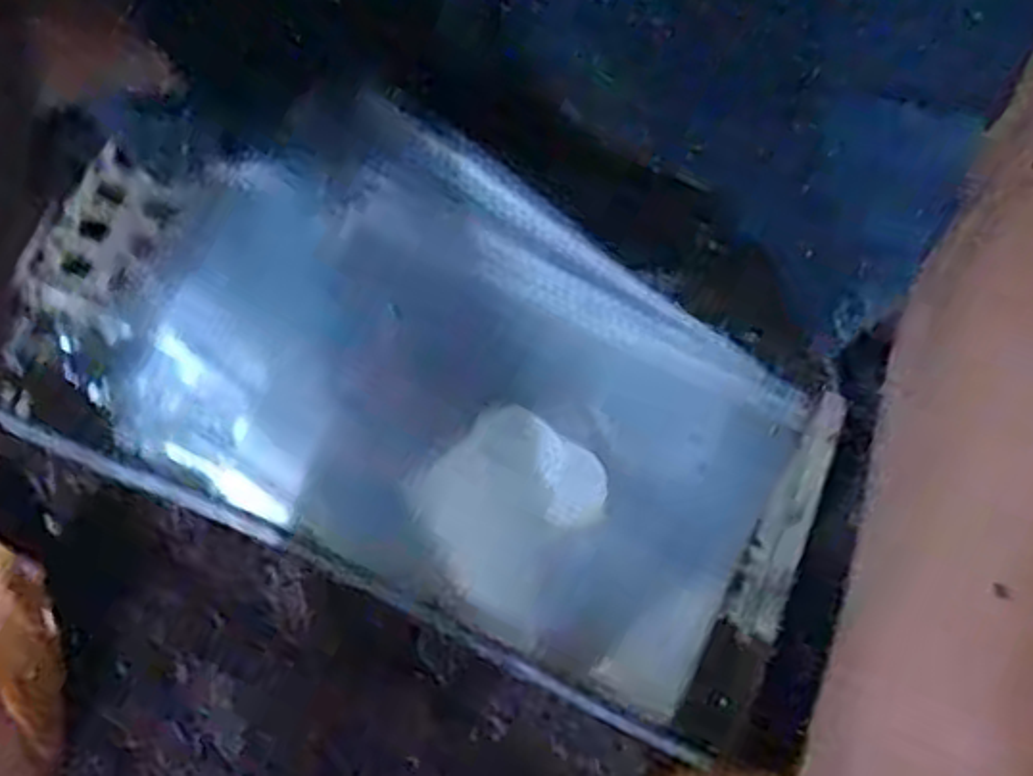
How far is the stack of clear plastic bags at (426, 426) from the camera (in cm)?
48.1
